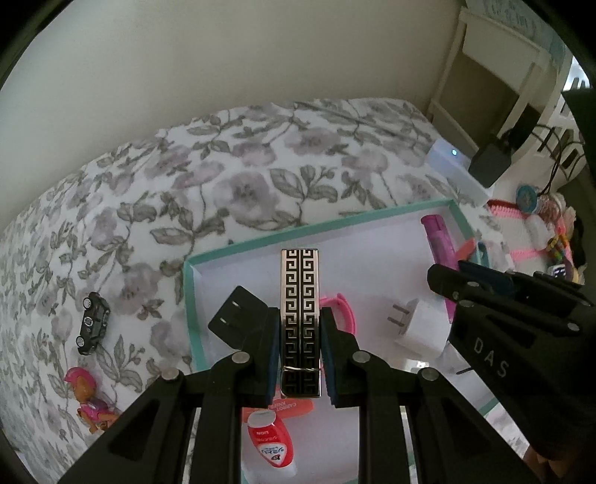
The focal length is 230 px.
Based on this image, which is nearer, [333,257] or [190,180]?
[333,257]

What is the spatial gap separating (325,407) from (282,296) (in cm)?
12.1

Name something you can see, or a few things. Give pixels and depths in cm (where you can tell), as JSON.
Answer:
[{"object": "floral bedspread", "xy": [242, 186], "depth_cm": 24.7}, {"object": "small doll", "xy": [89, 401]}, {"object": "red-capped bottle", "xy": [271, 443], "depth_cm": 12.1}, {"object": "teal-rimmed white tray", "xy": [298, 234], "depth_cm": 20.3}, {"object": "black plug", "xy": [238, 317], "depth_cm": 14.4}, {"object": "toy car", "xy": [91, 321]}]

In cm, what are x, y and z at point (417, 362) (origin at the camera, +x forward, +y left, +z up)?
(17.5, -11.2, -9.8)

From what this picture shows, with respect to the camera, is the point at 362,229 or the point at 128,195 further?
the point at 128,195

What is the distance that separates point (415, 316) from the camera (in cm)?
16.6

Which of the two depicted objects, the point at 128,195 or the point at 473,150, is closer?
the point at 128,195

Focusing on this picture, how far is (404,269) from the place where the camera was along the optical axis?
0.21 metres

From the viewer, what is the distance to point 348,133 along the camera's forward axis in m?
0.29

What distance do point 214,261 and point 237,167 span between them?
0.13 m

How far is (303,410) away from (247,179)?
9.36 inches

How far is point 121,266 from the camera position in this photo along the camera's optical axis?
0.689 ft

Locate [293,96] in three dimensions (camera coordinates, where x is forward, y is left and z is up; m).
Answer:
(0.359, 0.007, 0.303)

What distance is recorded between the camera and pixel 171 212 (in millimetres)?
237

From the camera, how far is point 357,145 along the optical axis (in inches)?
11.14

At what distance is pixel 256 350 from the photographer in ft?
0.27

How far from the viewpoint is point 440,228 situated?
5.64 inches

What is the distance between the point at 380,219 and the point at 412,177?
108 mm
